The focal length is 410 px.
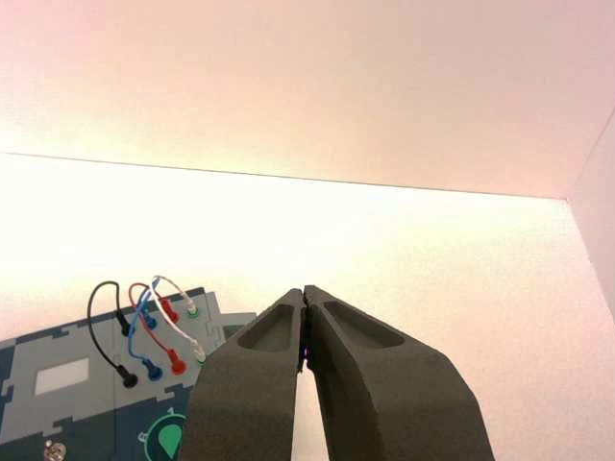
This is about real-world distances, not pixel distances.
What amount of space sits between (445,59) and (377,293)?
313mm

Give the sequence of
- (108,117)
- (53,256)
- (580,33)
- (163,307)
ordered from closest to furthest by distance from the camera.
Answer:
(163,307) → (580,33) → (53,256) → (108,117)

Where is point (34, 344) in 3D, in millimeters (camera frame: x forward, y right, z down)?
(385, -272, 113)

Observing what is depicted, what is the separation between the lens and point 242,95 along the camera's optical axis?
23.90 inches

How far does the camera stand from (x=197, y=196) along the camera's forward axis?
0.679 meters

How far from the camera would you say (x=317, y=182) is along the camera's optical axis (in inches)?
27.49

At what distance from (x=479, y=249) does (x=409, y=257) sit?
102 millimetres

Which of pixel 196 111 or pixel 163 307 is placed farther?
pixel 196 111

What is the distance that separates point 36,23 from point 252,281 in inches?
19.53

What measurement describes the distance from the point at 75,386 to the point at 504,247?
55.6cm

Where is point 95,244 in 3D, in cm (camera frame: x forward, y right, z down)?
(60.4, -32.5, 2.1)

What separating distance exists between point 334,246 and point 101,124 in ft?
1.497

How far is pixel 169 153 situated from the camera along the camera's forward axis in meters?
0.707

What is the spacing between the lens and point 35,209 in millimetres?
662

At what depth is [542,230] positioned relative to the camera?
618 millimetres

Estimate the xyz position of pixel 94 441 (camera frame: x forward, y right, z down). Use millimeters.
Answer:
(325, -177, 176)

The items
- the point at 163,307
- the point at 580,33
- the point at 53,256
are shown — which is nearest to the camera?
the point at 163,307

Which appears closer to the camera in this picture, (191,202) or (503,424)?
(503,424)

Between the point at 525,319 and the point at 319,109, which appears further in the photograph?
the point at 319,109

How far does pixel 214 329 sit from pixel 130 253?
265mm

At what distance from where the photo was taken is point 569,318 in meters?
0.515

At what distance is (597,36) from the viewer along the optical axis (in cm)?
49.8

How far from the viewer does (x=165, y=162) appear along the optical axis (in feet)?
2.380
